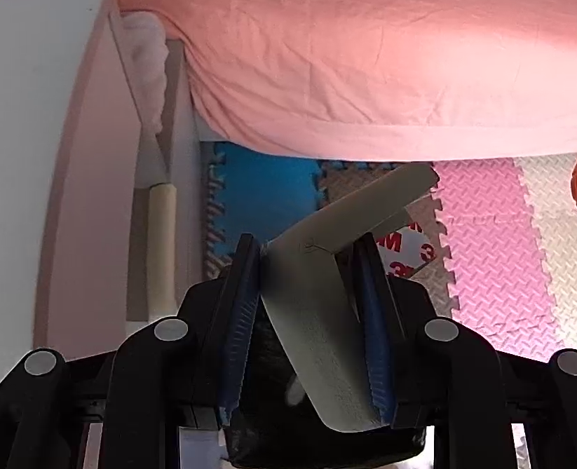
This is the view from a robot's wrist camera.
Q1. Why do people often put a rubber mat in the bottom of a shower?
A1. It gives wet feet more grip, so people are less likely to slip.

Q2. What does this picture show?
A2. A black two-fingered gripper holds a bent grey object over a floor of interlocking coloured mats, with pink fabric hanging behind it.

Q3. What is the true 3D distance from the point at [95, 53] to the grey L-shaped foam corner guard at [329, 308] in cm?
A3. approximately 25.3 cm

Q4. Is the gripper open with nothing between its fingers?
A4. No, it's holding something.

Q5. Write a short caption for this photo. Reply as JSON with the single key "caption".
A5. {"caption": "A black gripper holding a bent grey piece above colourful foam floor tiles"}

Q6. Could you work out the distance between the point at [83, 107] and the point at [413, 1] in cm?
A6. approximately 67.3 cm

